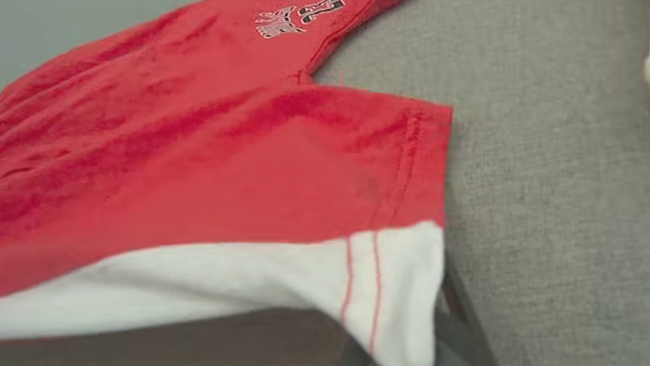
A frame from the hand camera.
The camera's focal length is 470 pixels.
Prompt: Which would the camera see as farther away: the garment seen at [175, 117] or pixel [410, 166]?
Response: garment seen at [175, 117]

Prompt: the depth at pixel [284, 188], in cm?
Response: 18.5

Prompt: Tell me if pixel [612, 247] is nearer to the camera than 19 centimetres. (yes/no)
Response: yes

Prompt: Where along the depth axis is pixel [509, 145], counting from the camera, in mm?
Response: 176

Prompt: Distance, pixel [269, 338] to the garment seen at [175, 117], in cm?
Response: 12.2

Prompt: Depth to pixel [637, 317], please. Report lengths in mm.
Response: 120

